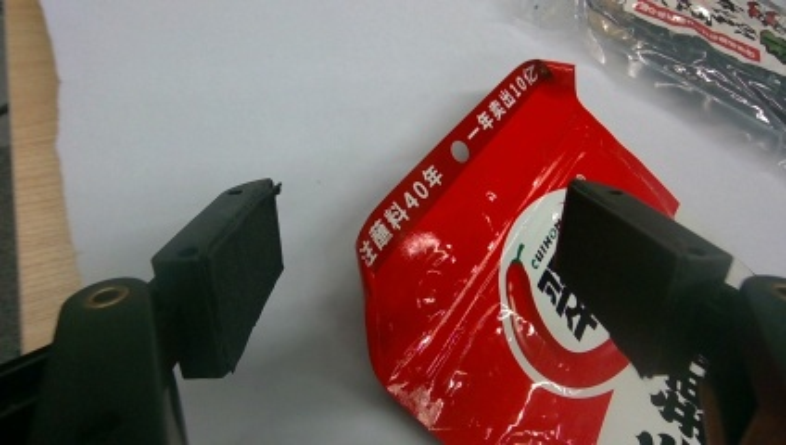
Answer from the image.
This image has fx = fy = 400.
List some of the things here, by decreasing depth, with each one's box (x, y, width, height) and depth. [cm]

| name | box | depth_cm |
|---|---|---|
| clear plastic food package | [577, 0, 209, 148] | 23.5 |
| red seasoning packet | [356, 61, 348, 384] | 12.6 |

